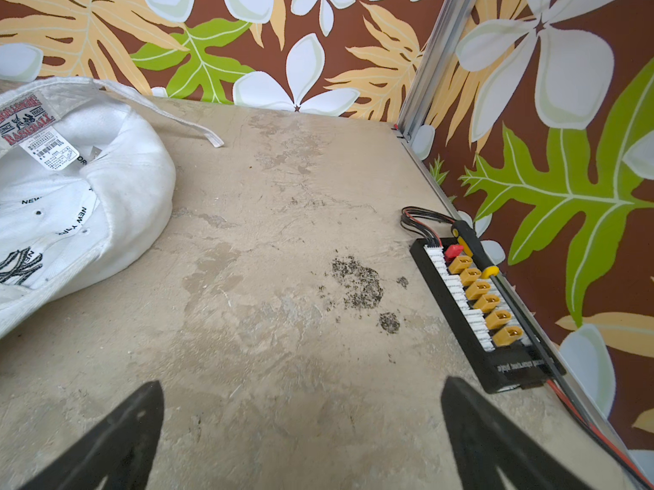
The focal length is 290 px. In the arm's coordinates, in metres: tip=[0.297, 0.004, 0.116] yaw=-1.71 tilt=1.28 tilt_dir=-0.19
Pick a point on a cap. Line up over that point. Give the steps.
Cap: at (26, 192)
Where the gripper would land: (274, 467)
Offset right in the picture ≈ -0.250 m
Offset up in the picture ≈ 0.187 m
Picture right, in the arm's axes = (cos(yaw), sin(yaw)) = (cos(-1.71), sin(-1.71)) = (-0.139, -0.990)
Picture up, in the arm's axes = (-sin(yaw), cos(yaw)) = (0.990, -0.139)
Move = offset right × picture right + offset up × picture up = -0.250 × (-0.139, -0.990) + 0.187 × (0.990, -0.139) = (0.220, 0.222) m
Goal = tip + move = (0.297, 0.004) + (0.220, 0.222) = (0.517, 0.226) m
Length of the move = √(0.220² + 0.222²) = 0.313 m
Lined up before the move (within 0.02 m)? 0.313 ≥ 0.02, so no
